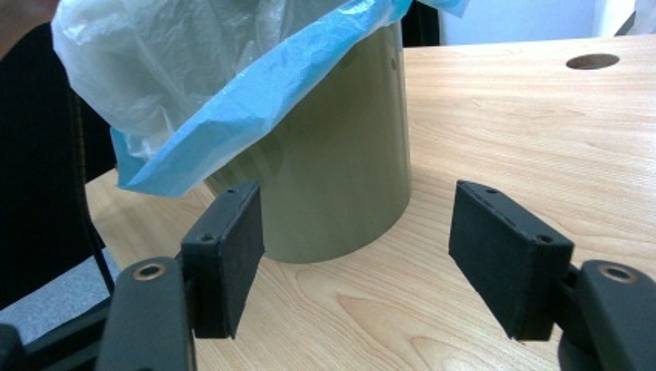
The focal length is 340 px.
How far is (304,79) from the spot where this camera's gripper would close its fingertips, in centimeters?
6.3

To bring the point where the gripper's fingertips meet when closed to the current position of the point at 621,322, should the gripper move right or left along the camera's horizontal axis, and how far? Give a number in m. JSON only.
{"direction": "right", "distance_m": 0.042}

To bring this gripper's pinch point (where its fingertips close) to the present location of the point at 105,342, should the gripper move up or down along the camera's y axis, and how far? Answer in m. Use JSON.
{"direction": "down", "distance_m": 0.020}

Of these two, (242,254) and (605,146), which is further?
(605,146)

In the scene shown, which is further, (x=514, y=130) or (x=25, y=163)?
(x=25, y=163)

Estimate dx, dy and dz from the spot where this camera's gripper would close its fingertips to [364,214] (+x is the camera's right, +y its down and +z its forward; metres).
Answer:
(0.018, 0.014, 0.127)

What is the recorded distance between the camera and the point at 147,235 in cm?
36.0

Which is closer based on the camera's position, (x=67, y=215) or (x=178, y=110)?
(x=178, y=110)

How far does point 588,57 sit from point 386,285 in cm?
40.3

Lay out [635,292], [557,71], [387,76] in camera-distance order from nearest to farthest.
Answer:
[635,292]
[387,76]
[557,71]

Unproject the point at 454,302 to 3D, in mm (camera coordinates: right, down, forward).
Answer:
(75, 69, 198)

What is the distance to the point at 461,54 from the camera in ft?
1.772

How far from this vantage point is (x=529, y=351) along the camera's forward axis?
16.4 centimetres

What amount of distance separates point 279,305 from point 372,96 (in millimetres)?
153

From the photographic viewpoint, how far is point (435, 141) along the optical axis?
0.349 metres

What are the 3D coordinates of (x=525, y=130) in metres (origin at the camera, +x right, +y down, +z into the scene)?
(0.190, -0.052, 0.320)

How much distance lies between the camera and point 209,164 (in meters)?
0.168

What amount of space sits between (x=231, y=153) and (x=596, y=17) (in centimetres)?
190.7

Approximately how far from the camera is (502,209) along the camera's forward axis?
0.295 feet

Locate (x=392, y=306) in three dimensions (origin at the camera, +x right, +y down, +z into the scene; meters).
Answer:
(0.040, 0.076, 0.208)

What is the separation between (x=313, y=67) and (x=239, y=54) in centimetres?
4.0

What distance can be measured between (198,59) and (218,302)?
124 millimetres

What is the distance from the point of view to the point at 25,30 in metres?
0.299

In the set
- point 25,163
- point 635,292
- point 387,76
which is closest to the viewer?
point 635,292

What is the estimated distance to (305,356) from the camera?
197 millimetres

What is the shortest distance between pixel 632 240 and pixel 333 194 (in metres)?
0.178

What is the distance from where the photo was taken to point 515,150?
299 mm
